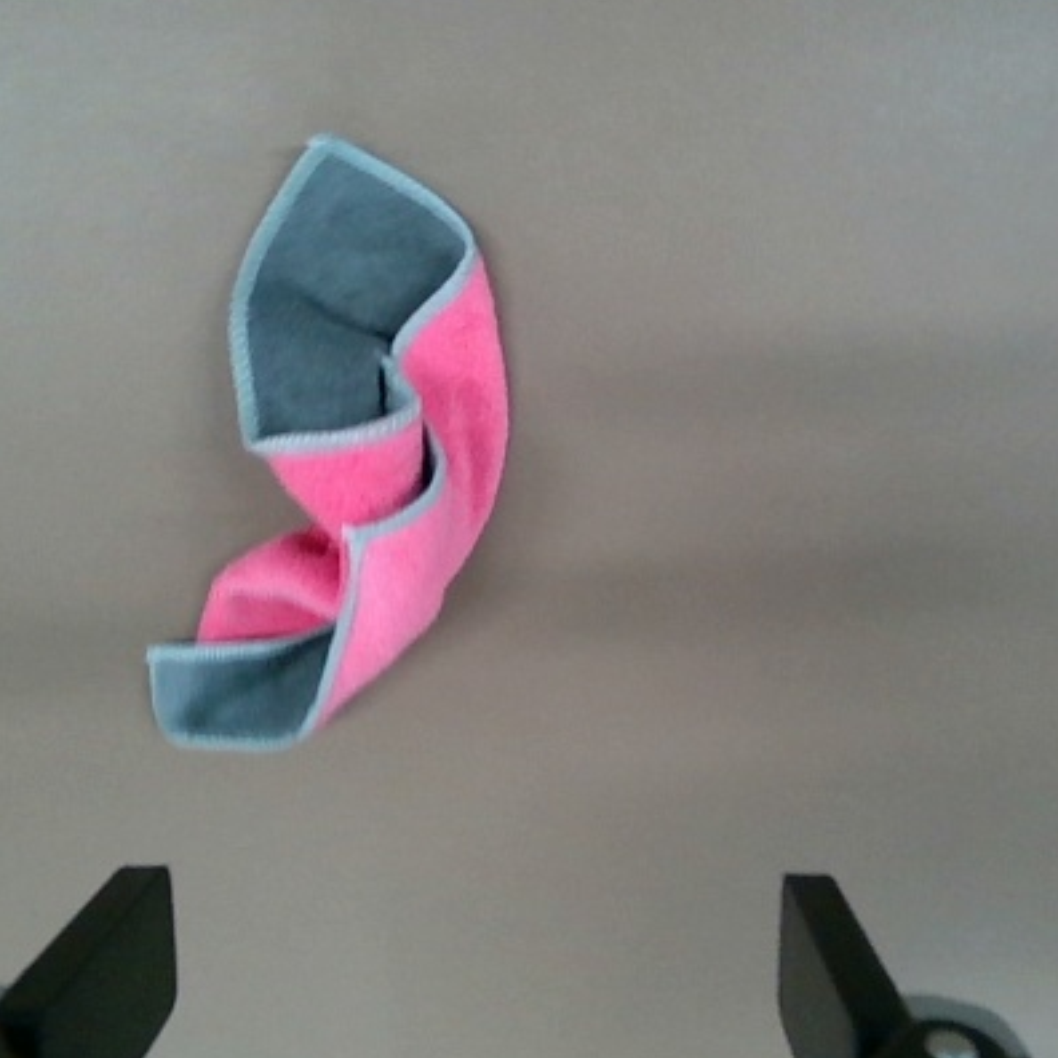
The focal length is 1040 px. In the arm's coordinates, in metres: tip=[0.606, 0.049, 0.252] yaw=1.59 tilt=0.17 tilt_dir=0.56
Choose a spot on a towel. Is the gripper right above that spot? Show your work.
Towel: at (367, 335)
Going straight down, the gripper lands at: (463, 523)
Error right in the image: about -0.031 m
Error up in the image: about 0.069 m
Image right, in the arm's axes = (cos(yaw), sin(yaw)) = (cos(1.59), sin(1.59)) = (-0.019, 1.000)
Image up, in the arm's axes = (-sin(yaw), cos(yaw)) = (-1.000, -0.019)
Move = error right * image right + error up * image up = -0.031 * (-0.019, 1.000) + 0.069 * (-1.000, -0.019) = (-0.068, -0.032) m
Goal = tip + move = (0.606, 0.049) + (-0.068, -0.032) = (0.538, 0.017) m
Distance to move = sqrt((-0.068)^2 + (-0.032)^2) = 0.075 m
Lined up (within 0.02 m)? 0.075 >= 0.02, so no
